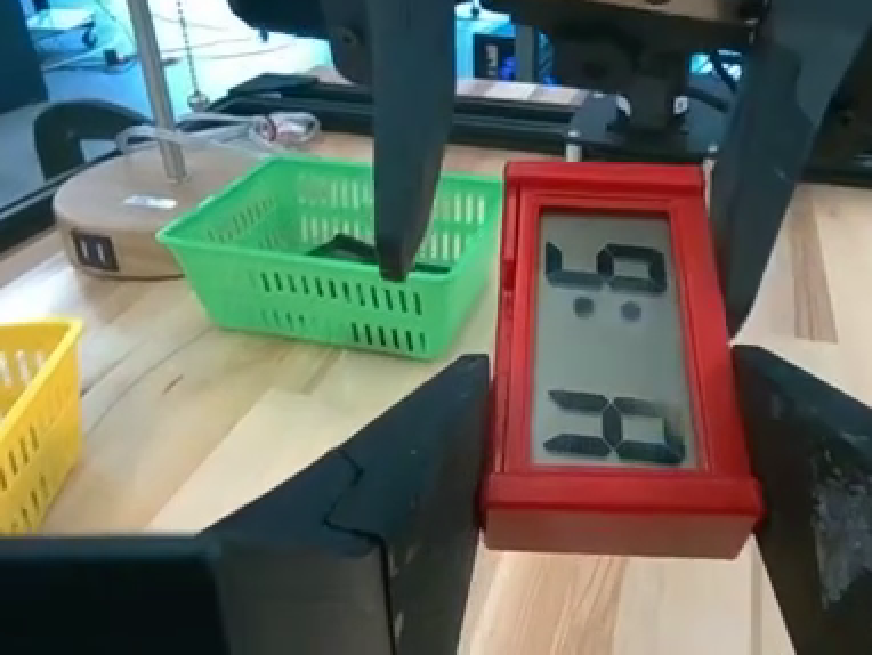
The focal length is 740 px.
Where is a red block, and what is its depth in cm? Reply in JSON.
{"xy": [617, 377], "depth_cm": 10.3}
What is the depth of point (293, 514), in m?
0.060
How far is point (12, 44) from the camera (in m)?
3.101
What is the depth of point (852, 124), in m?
0.161
